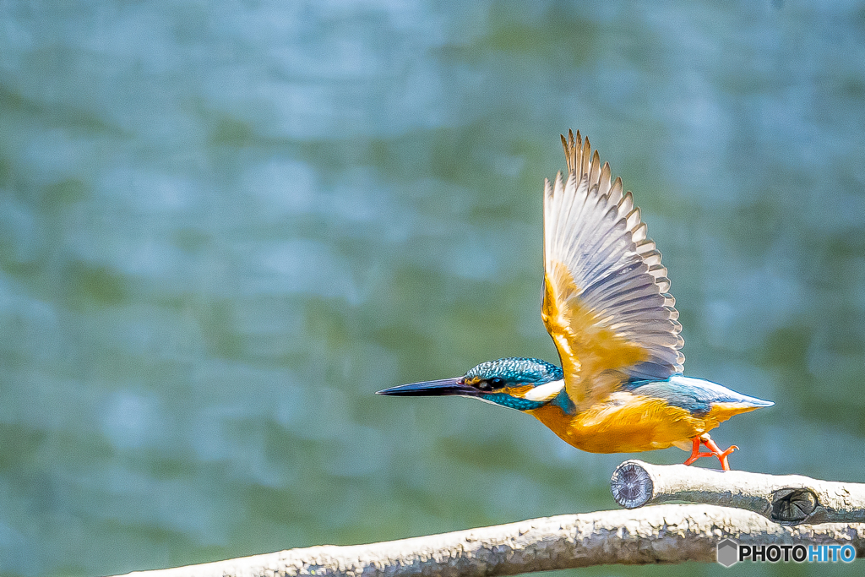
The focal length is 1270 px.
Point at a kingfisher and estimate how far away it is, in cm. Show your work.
Location: (603, 331)
Edge pixels: (562, 138), (634, 449)
Size in pixels = √((634 - 562)² + (449 - 138)²) = 319 px
True size ≈ 13.6 cm
Depth = focal length · true size / size in pixels = 1270 · 13.6 / 319 = 54.1 cm
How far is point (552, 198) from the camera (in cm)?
54.7
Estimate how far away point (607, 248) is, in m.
0.538
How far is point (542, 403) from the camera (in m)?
0.544
